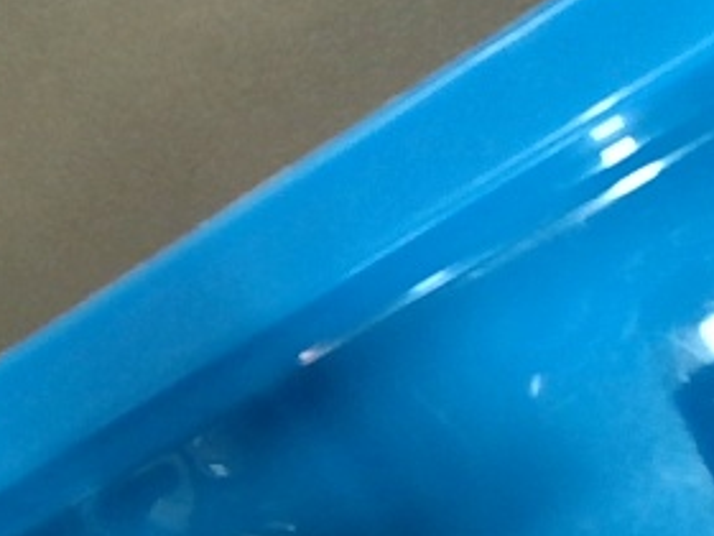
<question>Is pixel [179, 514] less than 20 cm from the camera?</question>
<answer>Yes.</answer>
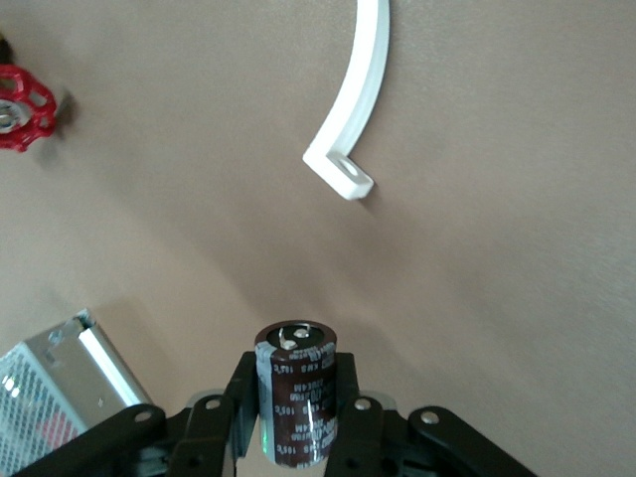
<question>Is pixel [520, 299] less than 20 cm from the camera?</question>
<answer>Yes.</answer>
